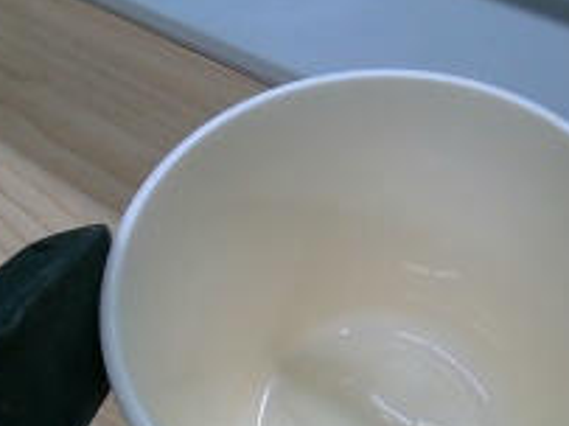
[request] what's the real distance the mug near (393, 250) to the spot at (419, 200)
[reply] 1.6 cm
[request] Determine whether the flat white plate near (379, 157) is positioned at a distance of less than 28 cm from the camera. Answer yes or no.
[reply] No flat white plate in view, so I can't say.
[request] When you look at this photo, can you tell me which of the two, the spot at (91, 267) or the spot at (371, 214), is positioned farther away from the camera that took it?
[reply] The spot at (371, 214), by depth.
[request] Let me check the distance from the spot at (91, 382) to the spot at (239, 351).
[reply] I'd say 5.0 cm.
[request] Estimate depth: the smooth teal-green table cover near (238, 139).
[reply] This photo doesn't show any smooth teal-green table cover.
